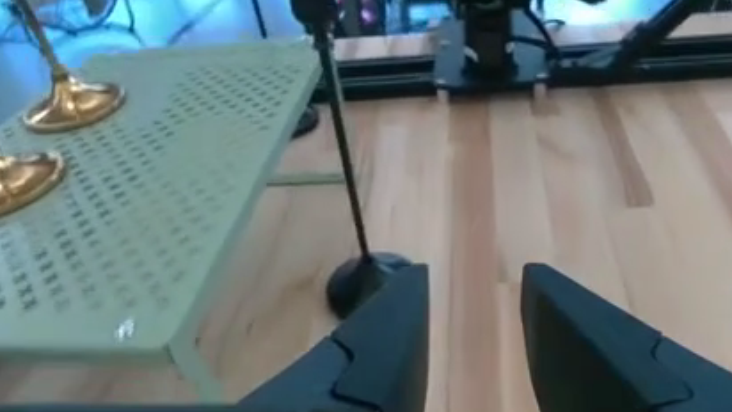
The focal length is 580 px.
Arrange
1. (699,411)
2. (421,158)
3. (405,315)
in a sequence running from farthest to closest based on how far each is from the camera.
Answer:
1. (421,158)
2. (405,315)
3. (699,411)

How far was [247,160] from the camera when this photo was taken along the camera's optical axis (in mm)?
351

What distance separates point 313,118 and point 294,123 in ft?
0.932

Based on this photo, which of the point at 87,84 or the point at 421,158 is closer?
the point at 87,84

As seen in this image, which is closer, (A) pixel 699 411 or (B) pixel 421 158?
(A) pixel 699 411

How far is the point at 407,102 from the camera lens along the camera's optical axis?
2.263 ft

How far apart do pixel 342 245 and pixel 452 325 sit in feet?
0.430

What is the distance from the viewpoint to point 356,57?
2.502 ft

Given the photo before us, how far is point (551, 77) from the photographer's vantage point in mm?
654

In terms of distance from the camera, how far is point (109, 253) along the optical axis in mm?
301

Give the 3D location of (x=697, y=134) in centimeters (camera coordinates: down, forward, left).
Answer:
(-7.2, 54.0, -33.1)

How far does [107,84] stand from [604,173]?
1.404 ft

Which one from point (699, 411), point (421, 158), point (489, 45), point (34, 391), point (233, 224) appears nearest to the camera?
point (699, 411)

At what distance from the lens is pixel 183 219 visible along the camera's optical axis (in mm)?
312

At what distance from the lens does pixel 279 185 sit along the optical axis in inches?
23.12

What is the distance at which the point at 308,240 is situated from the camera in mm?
511

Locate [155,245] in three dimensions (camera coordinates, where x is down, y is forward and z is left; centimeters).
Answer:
(2.0, 29.8, 10.3)

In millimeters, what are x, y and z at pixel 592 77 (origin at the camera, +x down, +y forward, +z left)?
(-150, 643, -264)

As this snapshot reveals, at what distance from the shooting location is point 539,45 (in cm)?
65.5

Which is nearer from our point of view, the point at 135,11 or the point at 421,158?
the point at 421,158

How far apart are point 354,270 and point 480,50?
33.9 centimetres

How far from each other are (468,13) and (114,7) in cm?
359.7

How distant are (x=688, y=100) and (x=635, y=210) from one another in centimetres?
21.3
